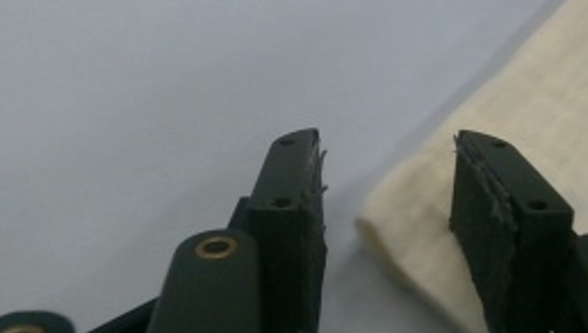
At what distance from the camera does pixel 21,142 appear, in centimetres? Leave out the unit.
13.2
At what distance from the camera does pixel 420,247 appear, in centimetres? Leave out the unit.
10.0
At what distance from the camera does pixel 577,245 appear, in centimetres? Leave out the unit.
6.9
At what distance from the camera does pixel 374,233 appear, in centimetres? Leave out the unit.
10.2
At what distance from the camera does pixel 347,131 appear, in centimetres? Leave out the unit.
13.3
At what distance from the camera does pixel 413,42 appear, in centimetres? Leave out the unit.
14.8
